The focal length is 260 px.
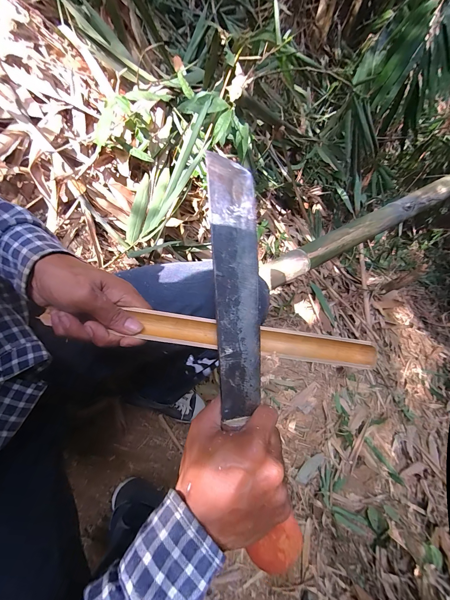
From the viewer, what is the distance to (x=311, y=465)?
3.131 feet

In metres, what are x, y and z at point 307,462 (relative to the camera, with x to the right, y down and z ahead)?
(0.302, 0.595, 0.934)

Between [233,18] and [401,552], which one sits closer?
[401,552]

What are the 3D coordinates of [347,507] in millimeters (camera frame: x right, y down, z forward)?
(484, 824, 1013)

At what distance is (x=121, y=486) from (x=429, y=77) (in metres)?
2.951

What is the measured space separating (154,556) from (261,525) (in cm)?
8.2

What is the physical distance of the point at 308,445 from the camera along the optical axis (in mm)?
974

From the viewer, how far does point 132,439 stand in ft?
2.023

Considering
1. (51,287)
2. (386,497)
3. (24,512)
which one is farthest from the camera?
(386,497)

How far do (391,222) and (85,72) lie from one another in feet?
3.489

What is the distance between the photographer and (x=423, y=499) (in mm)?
1258

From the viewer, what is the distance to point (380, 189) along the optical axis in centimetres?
209.5

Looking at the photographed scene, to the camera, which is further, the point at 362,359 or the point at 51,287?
the point at 362,359

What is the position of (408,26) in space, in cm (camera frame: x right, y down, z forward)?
(106.9, -159.5, 148.8)

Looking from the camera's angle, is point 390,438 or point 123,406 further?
point 390,438

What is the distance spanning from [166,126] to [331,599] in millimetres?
1503

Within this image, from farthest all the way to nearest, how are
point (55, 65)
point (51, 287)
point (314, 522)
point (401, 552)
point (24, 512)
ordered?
1. point (401, 552)
2. point (314, 522)
3. point (55, 65)
4. point (24, 512)
5. point (51, 287)

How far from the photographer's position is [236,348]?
0.784 feet

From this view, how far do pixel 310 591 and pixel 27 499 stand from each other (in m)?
0.782

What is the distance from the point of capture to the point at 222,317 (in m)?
0.235

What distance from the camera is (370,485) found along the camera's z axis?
1108 mm

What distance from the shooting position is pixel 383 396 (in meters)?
1.536

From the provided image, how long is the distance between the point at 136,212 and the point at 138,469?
0.654 meters
